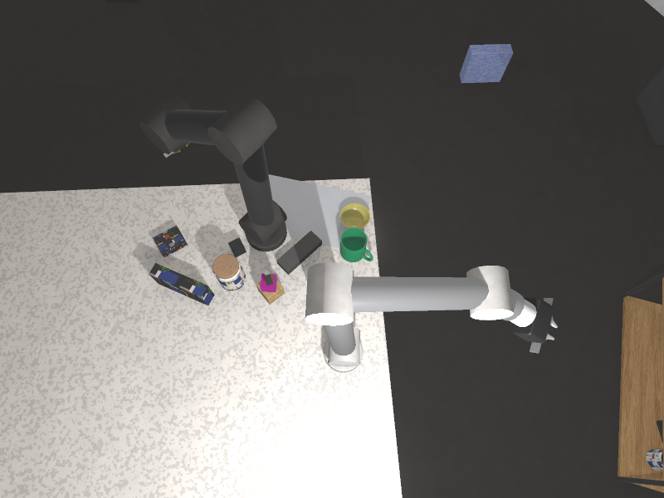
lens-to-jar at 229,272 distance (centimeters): 130
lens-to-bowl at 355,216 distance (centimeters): 151
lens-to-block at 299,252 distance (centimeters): 142
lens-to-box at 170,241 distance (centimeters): 144
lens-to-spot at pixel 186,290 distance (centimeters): 131
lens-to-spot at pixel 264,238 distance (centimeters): 136
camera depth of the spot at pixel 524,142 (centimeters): 259
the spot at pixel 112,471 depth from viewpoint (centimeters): 120
